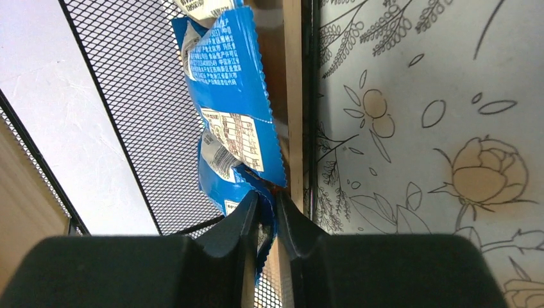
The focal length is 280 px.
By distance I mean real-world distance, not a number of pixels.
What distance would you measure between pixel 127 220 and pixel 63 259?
0.469m

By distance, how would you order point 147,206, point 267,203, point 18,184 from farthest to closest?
point 147,206 > point 18,184 > point 267,203

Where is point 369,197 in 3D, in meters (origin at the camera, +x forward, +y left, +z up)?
(0.111, -0.039, -0.017)

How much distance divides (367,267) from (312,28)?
0.100 metres

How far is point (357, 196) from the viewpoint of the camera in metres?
0.118

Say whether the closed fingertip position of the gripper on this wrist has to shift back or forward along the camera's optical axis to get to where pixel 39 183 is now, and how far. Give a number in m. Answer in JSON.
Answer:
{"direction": "forward", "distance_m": 0.067}

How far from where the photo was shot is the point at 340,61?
0.101 meters

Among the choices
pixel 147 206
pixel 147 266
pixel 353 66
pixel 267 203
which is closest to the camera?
pixel 147 266

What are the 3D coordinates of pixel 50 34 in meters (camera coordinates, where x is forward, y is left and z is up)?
(0.380, 0.311, 0.170)

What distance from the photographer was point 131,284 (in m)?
0.030

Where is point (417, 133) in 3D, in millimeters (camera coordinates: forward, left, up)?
(81, -43, 7)

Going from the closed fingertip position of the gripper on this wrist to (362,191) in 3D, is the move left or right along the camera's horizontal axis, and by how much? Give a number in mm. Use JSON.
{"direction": "right", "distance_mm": 39}

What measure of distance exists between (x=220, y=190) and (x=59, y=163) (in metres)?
0.375

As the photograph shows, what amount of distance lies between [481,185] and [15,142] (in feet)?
0.896

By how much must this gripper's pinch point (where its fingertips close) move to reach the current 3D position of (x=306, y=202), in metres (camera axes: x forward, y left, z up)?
(0.004, -0.020, -0.006)

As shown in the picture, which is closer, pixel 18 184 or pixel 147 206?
pixel 18 184

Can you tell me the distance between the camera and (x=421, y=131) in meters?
0.080

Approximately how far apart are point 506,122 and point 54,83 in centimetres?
49.7

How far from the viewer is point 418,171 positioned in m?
0.085

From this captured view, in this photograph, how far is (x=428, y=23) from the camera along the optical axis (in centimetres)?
6.8

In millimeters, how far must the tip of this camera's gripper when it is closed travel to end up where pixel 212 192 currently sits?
36

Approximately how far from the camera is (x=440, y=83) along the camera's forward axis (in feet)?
0.231

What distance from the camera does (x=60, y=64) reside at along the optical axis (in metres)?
0.388

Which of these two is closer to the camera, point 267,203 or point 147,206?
point 267,203

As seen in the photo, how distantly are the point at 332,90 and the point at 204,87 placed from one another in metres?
0.053

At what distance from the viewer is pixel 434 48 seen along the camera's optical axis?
0.226 ft

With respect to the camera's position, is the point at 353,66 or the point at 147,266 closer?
the point at 147,266
